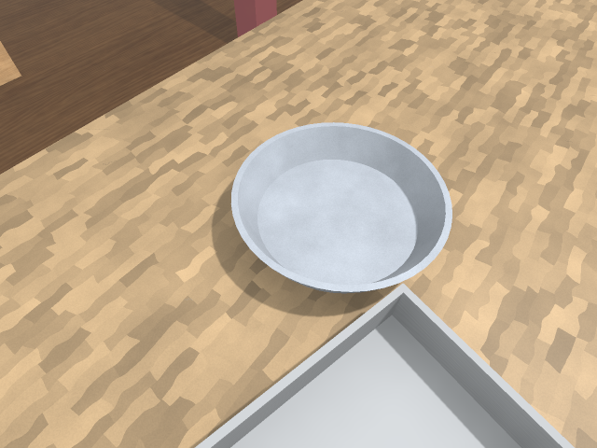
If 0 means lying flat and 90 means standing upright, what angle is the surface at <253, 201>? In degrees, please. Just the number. 64
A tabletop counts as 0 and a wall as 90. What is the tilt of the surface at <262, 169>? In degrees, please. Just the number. 65
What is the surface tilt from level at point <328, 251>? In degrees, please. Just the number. 0
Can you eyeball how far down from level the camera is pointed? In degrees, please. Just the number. 53
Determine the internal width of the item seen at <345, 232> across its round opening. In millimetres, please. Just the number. 135
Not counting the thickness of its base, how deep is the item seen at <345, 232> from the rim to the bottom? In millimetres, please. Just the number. 24
